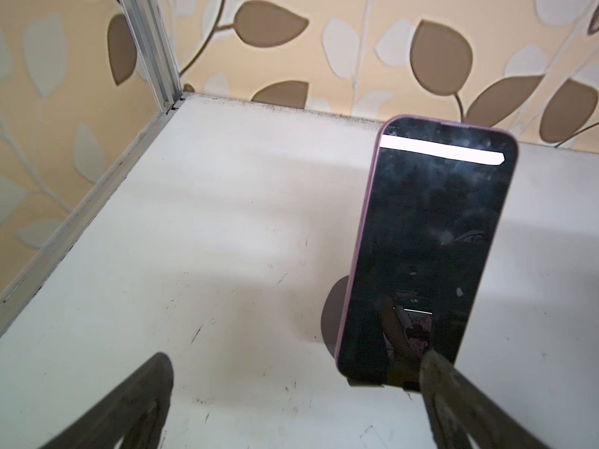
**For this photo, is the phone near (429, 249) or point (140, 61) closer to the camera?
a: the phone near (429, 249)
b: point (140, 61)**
a

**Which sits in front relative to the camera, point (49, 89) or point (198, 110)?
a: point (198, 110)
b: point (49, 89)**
b

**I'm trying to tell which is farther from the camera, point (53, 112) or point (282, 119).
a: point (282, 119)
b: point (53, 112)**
a

